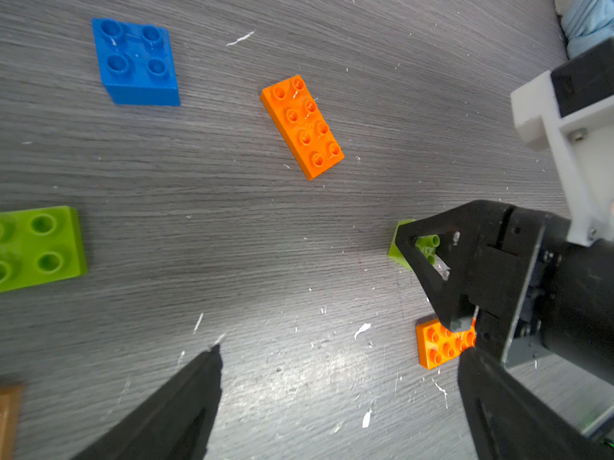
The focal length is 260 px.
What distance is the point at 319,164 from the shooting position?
180 mm

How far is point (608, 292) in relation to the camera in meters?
0.084

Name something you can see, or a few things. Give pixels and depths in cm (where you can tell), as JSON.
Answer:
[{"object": "blue square brick", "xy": [136, 59], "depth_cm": 13.8}, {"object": "lime oblong brick", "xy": [20, 251]}]

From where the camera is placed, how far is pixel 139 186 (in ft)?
0.497

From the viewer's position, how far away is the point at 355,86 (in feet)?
0.695

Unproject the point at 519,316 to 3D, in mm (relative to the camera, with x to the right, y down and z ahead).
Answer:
(84, 32, 93)

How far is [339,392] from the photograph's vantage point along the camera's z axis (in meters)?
0.184

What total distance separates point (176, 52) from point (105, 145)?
2.63 inches

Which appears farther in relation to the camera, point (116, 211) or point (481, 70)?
point (481, 70)

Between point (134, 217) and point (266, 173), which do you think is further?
point (266, 173)

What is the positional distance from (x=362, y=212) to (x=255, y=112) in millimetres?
104

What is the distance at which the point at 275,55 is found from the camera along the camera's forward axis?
0.614 feet

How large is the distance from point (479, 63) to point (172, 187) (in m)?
0.353

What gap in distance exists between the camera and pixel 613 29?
312 millimetres

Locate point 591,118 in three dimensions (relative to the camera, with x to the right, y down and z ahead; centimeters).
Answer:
(12.4, -4.6, 9.7)

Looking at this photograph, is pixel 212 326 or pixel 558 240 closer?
pixel 558 240

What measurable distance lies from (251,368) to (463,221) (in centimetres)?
14.6

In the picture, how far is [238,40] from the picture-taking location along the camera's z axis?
0.584 ft
